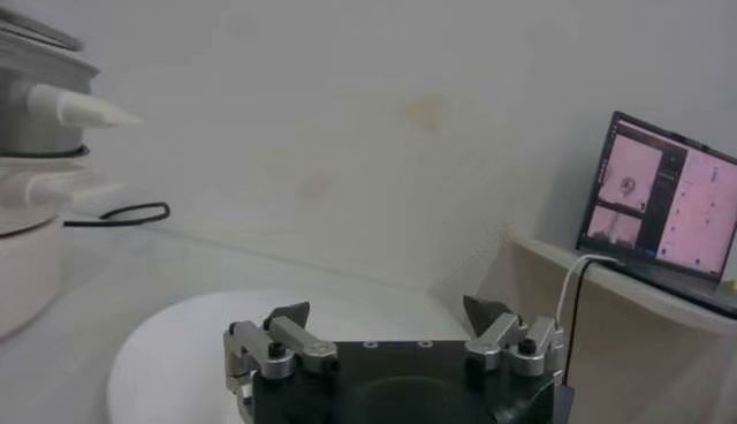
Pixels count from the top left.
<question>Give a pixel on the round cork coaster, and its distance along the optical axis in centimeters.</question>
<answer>no round cork coaster in this image</answer>
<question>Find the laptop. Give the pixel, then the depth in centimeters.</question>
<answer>(x=667, y=196), 71.5 centimetres</answer>
